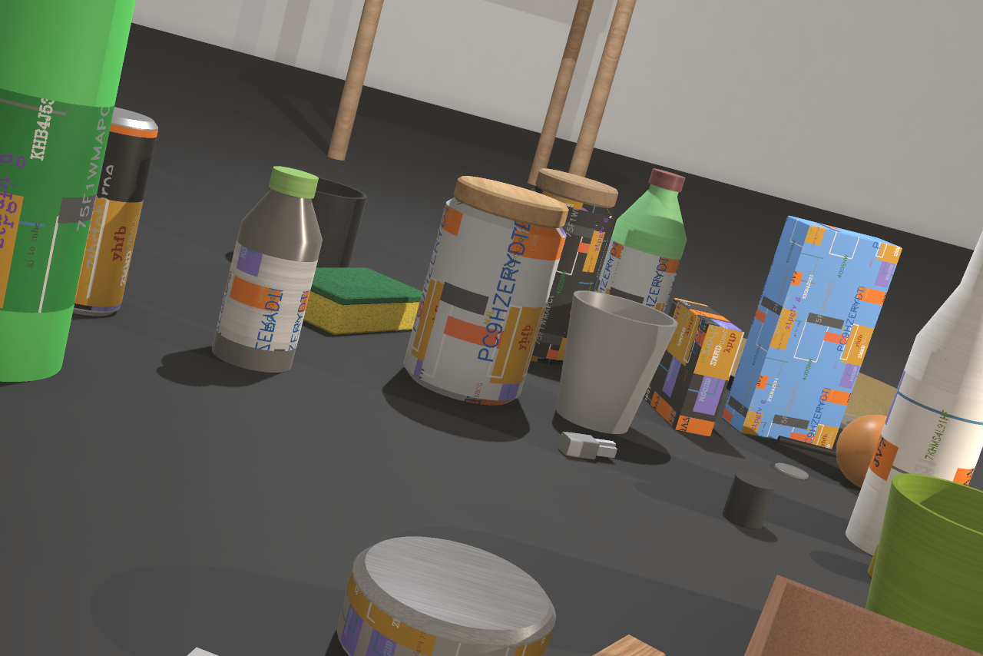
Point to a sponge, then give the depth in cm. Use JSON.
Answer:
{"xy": [360, 302], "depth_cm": 96.0}

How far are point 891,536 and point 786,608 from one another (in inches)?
4.53

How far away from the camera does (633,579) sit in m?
0.65

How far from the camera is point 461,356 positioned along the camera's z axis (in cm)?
86.1

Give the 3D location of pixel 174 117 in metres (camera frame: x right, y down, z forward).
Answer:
(-0.488, -0.325, 1.922)

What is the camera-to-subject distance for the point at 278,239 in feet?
2.60

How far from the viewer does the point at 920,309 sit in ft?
7.00

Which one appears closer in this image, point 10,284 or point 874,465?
point 10,284

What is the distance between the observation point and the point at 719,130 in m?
4.00

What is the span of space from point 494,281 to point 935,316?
0.28 meters

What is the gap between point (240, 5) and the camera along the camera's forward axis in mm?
3762

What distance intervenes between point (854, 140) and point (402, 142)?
2082mm

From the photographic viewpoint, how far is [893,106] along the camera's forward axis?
13.230ft

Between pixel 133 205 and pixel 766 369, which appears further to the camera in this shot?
pixel 766 369

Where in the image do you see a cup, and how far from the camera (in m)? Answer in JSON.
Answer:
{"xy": [610, 359], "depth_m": 0.873}

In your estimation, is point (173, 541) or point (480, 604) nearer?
point (480, 604)

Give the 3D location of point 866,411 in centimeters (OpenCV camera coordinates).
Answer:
(35.8, 8.0, 118.9)

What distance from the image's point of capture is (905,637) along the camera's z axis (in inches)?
19.56

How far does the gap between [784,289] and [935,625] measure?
428 millimetres
